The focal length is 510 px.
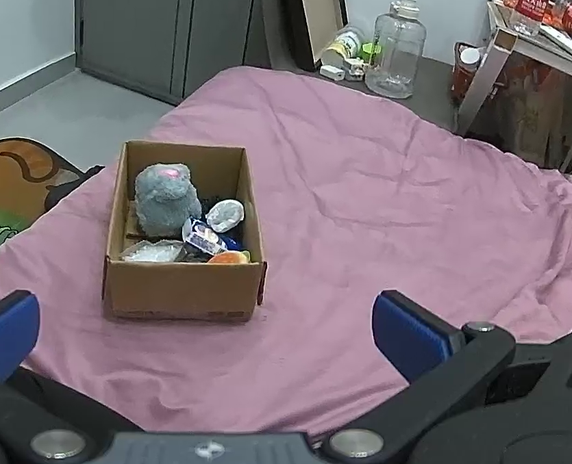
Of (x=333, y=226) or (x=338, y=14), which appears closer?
(x=333, y=226)

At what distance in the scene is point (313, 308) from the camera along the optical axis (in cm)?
57.7

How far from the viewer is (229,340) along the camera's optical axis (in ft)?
1.73

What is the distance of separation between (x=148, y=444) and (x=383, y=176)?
30.11 inches

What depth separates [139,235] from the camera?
0.60 metres

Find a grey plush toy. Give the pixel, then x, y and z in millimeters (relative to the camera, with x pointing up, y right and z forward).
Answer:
[164,197], at (37, -131, 542)

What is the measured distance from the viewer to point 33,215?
120.1cm

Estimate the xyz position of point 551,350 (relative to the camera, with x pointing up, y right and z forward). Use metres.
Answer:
(-0.025, 0.054, 0.091)

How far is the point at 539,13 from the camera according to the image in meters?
0.81

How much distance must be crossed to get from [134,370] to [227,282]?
4.94 inches

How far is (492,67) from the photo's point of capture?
92.4 centimetres

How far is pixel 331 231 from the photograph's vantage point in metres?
0.67

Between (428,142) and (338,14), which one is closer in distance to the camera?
(428,142)

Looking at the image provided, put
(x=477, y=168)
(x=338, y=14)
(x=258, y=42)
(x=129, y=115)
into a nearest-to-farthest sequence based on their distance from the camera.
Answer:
(x=477, y=168), (x=338, y=14), (x=258, y=42), (x=129, y=115)

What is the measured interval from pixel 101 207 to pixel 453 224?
49.6 cm

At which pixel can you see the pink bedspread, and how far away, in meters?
(418,210), 0.742 meters

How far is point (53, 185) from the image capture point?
4.259 ft

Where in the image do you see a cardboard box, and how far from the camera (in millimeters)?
(183, 295), 498 millimeters

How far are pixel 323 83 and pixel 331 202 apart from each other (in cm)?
35.2

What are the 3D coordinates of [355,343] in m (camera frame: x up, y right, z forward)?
(-0.121, 0.077, 0.545)
